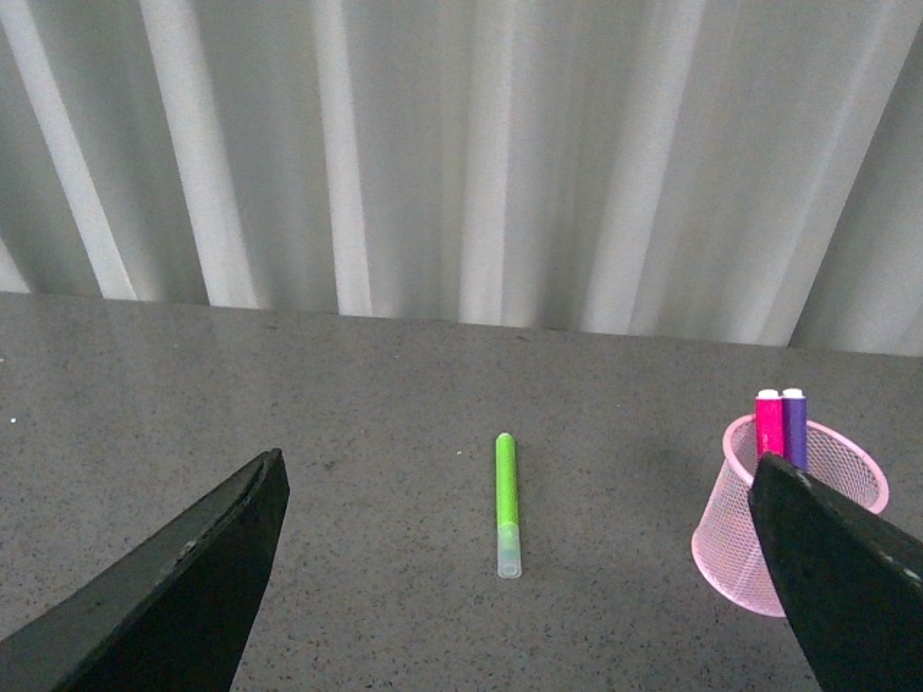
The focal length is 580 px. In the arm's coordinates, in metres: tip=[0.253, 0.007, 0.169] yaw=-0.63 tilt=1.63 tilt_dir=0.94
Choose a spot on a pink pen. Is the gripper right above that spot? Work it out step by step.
Pink pen: pixel (770, 433)
Where the gripper would land: below the image
Offset right in the image: about 0.180 m
Offset up in the image: about 0.200 m
Image right, in the arm's axes = (cos(yaw), sin(yaw)) = (cos(-0.63), sin(-0.63)) = (0.808, -0.589)
Image up, in the arm's axes = (-sin(yaw), cos(yaw)) = (0.589, 0.808)
Move = offset right * image right + offset up * image up = 0.180 * (0.808, -0.589) + 0.200 * (0.589, 0.808) = (0.263, 0.056) m
New position = tip + move = (0.253, 0.007) + (0.263, 0.056) = (0.516, 0.063) m
Length of the move = sqrt(0.263^2 + 0.056^2) = 0.269 m
Lined up (within 0.02 m)? 0.269 >= 0.02, so no
